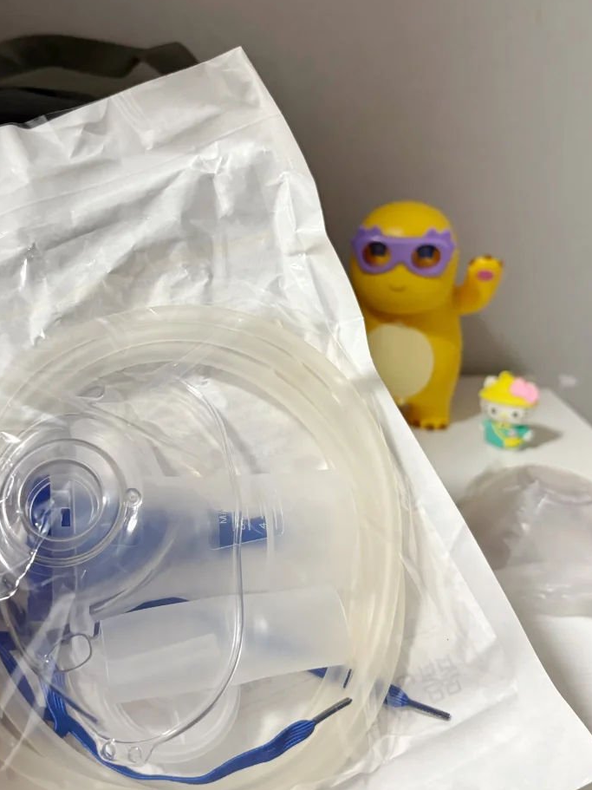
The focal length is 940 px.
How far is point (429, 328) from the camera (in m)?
0.585
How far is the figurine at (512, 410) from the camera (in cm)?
59.3
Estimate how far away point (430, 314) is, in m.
0.585
